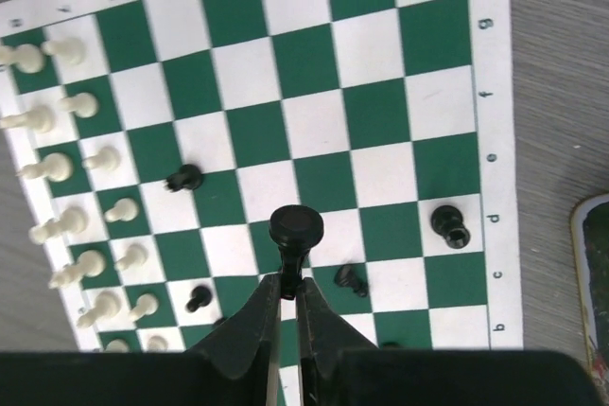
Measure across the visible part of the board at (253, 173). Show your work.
Actual size ≈ 29.4 cm
Opposite edges: (72, 175), (514, 172)
Size in pixels = sqrt((514 - 72)^2 + (175 - 172)^2) = 442 px
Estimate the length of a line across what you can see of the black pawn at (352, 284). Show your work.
Actual size ≈ 2.6 cm
Opposite edges: (338, 269), (365, 297)
Size in pixels = sqrt((365 - 338)^2 + (297 - 269)^2) = 39 px
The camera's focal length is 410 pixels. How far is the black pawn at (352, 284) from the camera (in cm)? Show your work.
Depth = focal length * actual size / size in pixels = 410 * 2.6 / 39 = 27.3 cm
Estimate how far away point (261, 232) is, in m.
0.279
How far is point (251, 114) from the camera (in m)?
0.258
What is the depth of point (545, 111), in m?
0.228
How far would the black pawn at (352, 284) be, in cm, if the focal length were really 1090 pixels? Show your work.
Depth = focal length * actual size / size in pixels = 1090 * 2.6 / 39 = 72.7 cm
